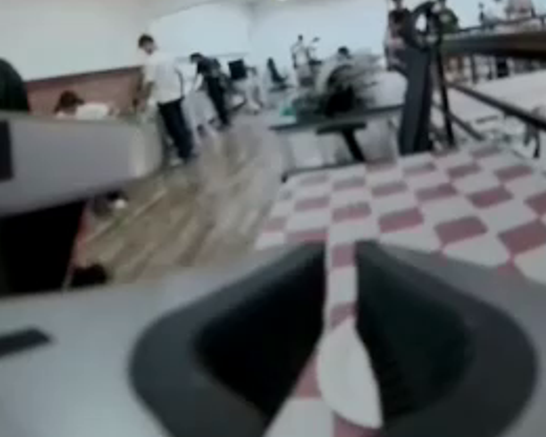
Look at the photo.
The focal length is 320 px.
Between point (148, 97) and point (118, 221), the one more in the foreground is point (118, 221).
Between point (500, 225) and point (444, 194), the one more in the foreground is point (500, 225).
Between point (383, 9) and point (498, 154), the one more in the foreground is point (498, 154).
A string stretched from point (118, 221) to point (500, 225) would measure 3.15 m.
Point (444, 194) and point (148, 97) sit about 4.91 m from each other.
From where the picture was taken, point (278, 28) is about 4.89 m away.
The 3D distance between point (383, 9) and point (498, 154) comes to 5.12 m.
